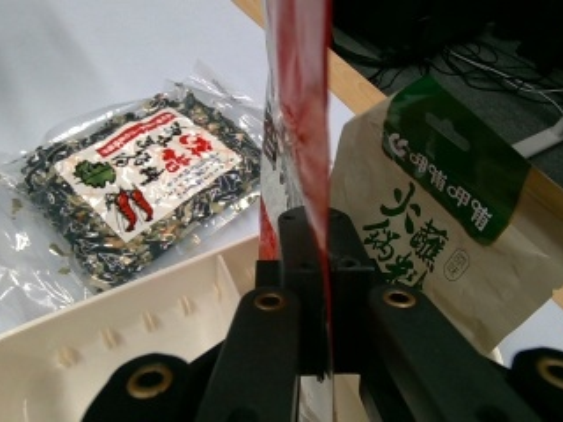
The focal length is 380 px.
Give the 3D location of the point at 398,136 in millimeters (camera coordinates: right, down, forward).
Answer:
(55, -35, 181)

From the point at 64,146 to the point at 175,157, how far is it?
9.3 cm

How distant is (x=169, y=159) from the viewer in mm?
323

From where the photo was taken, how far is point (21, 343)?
0.201 metres

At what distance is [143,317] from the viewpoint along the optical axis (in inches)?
9.49

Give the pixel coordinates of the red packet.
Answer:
[296,115]

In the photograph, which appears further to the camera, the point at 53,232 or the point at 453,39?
the point at 453,39

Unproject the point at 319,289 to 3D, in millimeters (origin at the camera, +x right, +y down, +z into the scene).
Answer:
(8, 16, 76)

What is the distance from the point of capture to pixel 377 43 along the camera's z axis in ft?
5.409

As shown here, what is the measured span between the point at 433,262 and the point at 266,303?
13.2cm

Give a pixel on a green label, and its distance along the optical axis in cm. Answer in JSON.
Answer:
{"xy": [433, 229], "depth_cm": 17.9}

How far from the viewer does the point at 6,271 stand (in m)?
0.268

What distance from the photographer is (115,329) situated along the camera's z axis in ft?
0.773

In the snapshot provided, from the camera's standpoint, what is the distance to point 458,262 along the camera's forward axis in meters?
0.168

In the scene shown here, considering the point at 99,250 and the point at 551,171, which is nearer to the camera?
the point at 99,250

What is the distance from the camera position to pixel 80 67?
16.14 inches

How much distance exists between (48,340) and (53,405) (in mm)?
43

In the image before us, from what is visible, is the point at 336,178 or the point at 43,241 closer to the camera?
the point at 336,178

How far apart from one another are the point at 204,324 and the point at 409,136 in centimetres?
17.7
